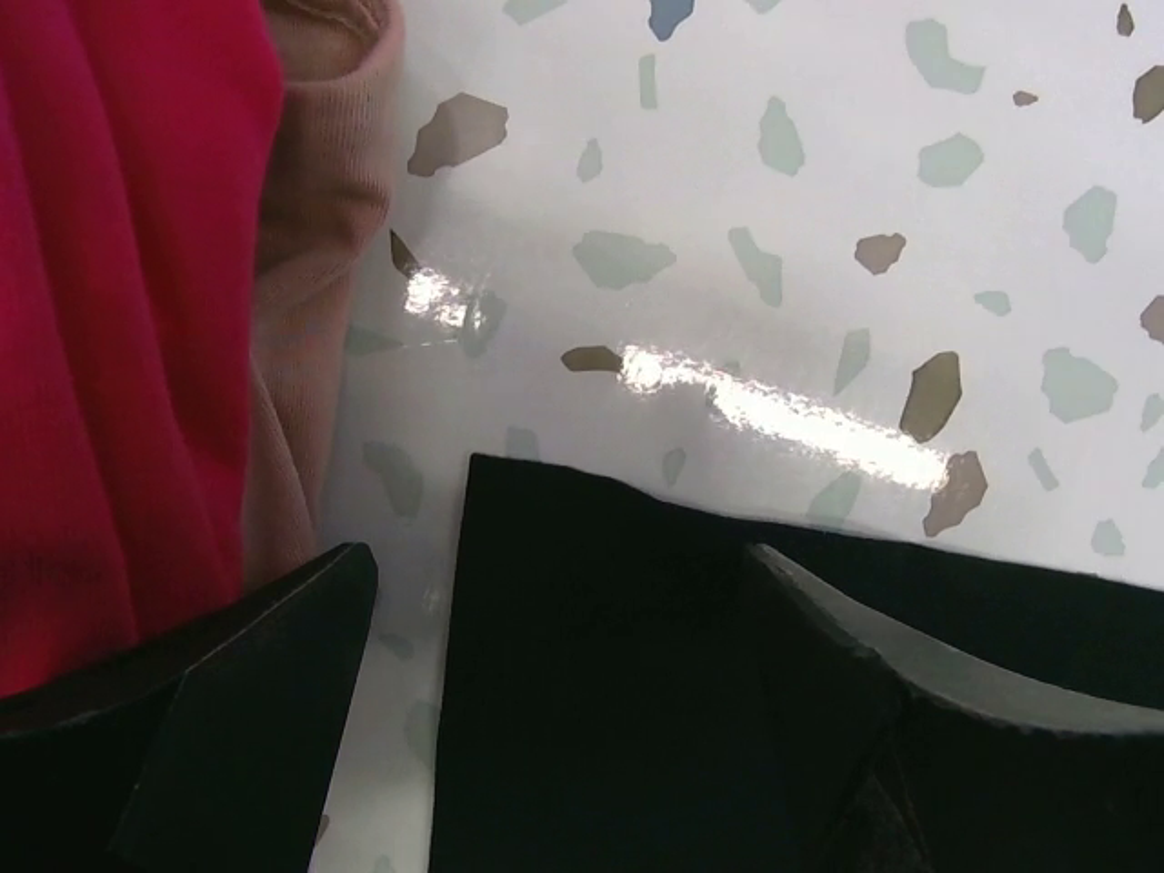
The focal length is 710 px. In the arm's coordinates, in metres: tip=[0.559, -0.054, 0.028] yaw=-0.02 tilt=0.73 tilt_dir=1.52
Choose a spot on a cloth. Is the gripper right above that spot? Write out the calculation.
Cloth: at (139, 108)
Spot straight below the gripper: (555, 548)
Error right in the picture ≈ -0.047 m
Error up in the picture ≈ 0.070 m
Picture right, in the arm's axes = (cos(yaw), sin(yaw)) = (cos(-0.02), sin(-0.02)) = (1.000, -0.020)
Picture up, in the arm's axes = (-sin(yaw), cos(yaw)) = (0.020, 1.000)
Move = error right * picture right + error up * picture up = -0.047 * (1.000, -0.020) + 0.070 * (0.020, 1.000) = (-0.046, 0.071) m
Target = tip + move = (0.559, -0.054) + (-0.046, 0.071) = (0.513, 0.017) m
Distance to move = sqrt((-0.046)^2 + 0.071^2) = 0.085 m
Lined up (within 0.02 m)? 0.085 >= 0.02, so no
